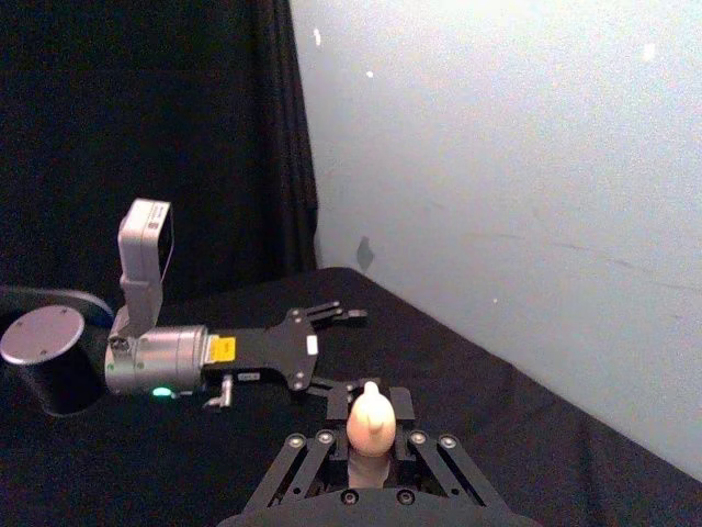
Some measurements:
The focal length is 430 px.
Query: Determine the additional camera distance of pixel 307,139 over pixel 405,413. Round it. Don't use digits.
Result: Thirty-two inches.
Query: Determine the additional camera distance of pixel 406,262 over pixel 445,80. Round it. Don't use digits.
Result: Seven inches.
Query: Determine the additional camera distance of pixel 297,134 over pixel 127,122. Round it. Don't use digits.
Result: Five inches.
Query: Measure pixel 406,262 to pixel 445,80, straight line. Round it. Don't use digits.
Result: Twelve inches.
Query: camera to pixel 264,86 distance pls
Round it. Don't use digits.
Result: Thirty-six inches.
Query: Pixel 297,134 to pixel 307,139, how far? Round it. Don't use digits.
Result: One inch.
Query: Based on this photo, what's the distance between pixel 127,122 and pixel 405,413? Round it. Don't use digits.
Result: Thirty-four inches.
